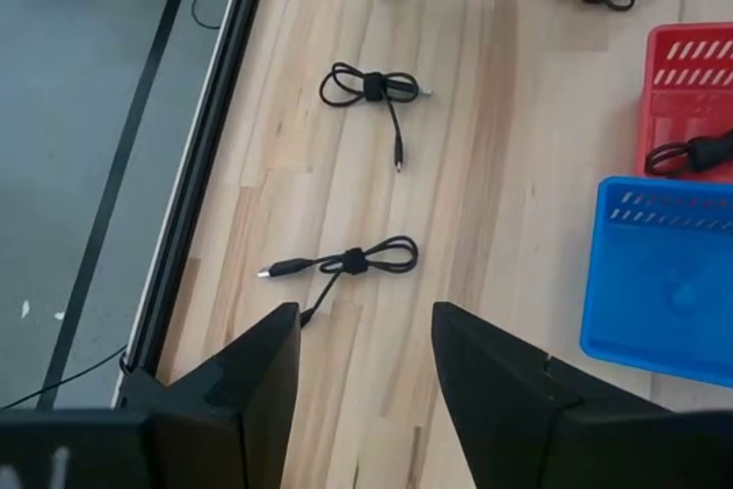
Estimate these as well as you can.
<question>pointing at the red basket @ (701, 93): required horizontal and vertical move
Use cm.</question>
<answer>26.1 cm right, then 5.4 cm up</answer>
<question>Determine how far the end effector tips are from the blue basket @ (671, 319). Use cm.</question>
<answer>around 29.2 cm</answer>
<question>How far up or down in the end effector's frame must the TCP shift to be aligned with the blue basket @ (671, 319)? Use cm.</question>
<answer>9.1 cm down</answer>
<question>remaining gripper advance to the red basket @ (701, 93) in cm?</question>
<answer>around 24.3 cm</answer>
